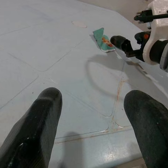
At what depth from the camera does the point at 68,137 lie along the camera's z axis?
0.484 ft

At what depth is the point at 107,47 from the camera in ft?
1.176

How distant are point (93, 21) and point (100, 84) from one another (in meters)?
0.384

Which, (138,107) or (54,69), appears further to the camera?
(54,69)

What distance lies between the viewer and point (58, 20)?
42.4cm

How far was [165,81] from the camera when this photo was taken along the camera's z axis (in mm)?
333

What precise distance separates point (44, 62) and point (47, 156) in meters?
0.181

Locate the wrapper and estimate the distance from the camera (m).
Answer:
(103, 39), 0.375 m

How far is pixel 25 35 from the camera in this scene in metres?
0.282

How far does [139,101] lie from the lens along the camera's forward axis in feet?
0.279

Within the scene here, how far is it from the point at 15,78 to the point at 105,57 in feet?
0.669

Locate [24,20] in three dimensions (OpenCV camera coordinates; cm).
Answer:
(-14.4, -15.3, 34.0)

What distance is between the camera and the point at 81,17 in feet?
1.739

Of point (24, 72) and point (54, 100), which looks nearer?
point (54, 100)

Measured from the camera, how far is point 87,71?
253 millimetres

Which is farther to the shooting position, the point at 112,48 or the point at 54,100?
the point at 112,48

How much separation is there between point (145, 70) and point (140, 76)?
46mm

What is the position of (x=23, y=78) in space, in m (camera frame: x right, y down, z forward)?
(-0.081, -0.007, 0.190)
